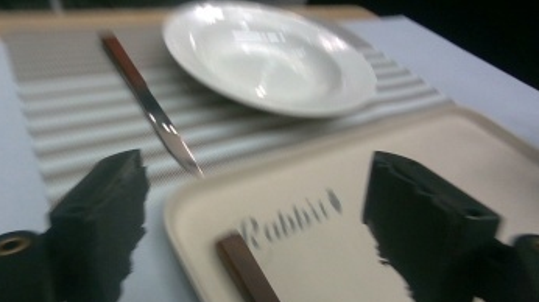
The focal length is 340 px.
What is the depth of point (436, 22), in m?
0.96
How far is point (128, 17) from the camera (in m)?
0.45
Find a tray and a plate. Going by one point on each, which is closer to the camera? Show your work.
Tray: at (341, 293), depth ≈ 19.7 cm
Plate: at (268, 58), depth ≈ 38.0 cm
Comparison: 19.7 < 38.0
Answer: tray
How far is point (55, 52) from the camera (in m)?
0.32
